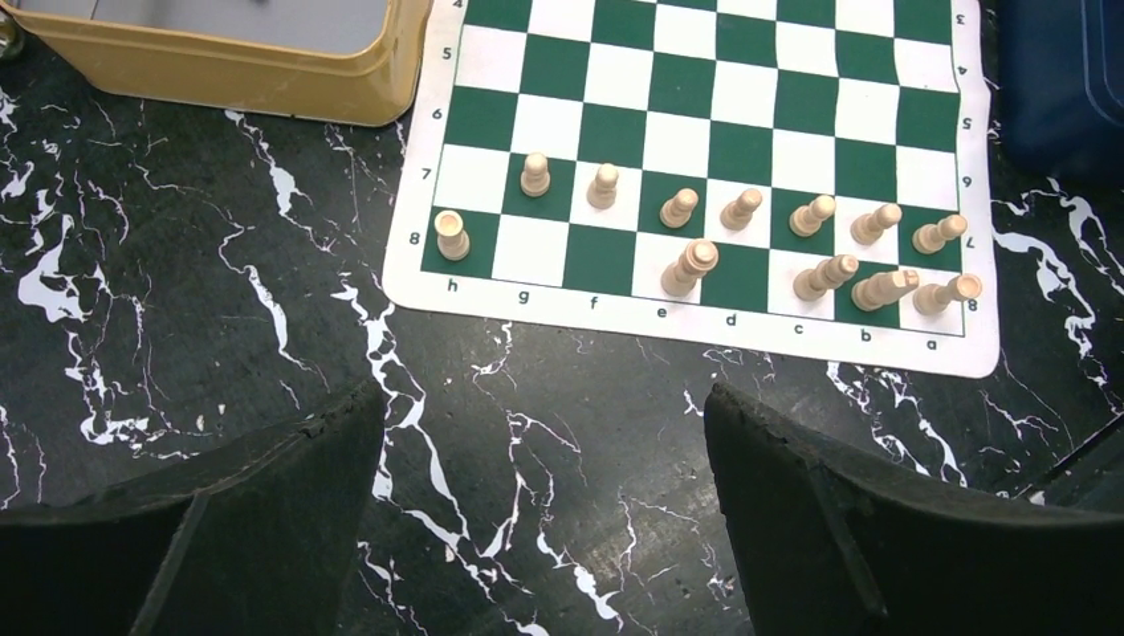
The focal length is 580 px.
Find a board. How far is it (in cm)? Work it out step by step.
Pixel: (794, 98)
Edges: (400, 188), (988, 188)
Apparent span = 988 − 400 = 588 px
Physical span ≈ 33.6 cm
Depth = focal length × physical span ÷ apparent span = 580 × 33.6 ÷ 588 = 33.1 cm
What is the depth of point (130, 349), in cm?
28.4
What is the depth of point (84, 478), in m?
0.270
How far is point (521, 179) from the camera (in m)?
0.305
